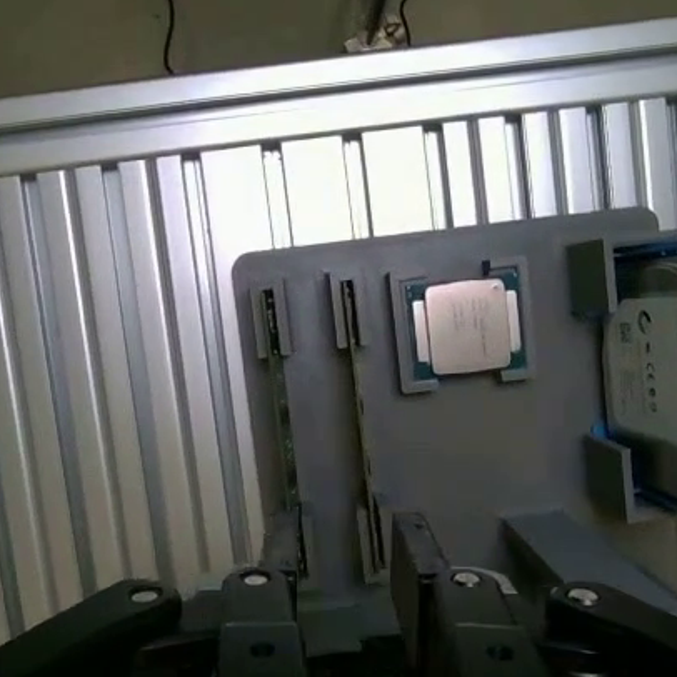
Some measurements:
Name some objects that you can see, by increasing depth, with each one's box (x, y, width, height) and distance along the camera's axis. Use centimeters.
- computer processor chip: [425, 278, 87, 97], 30.6 cm
- gray plastic tray: [233, 208, 424, 387], 32.3 cm

